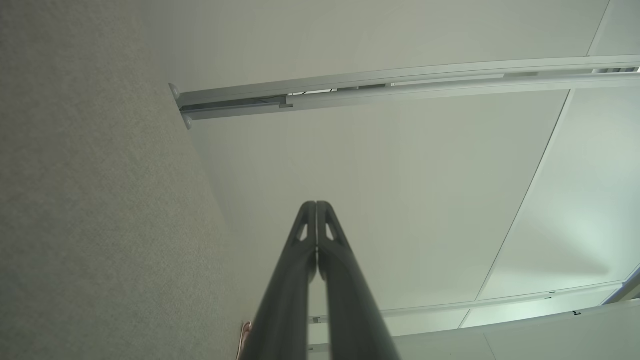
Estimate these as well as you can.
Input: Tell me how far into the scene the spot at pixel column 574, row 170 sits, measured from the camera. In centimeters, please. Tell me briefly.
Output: Depth: 75.9 centimeters.
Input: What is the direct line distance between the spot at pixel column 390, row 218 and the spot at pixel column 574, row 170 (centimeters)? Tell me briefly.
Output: They're about 61.7 centimeters apart.
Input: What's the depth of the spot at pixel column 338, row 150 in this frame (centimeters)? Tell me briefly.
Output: It's 69.0 centimeters away.
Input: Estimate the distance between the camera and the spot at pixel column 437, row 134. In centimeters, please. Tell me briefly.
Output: Maybe 67.7 centimeters.
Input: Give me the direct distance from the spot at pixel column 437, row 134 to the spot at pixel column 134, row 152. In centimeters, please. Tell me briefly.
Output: ~68.9 centimeters
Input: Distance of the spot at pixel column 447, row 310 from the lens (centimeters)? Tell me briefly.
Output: 112.3 centimeters or so.
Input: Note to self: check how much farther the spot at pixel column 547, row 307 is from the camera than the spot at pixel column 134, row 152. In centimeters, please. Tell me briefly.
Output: Around 99.1 centimeters deeper.
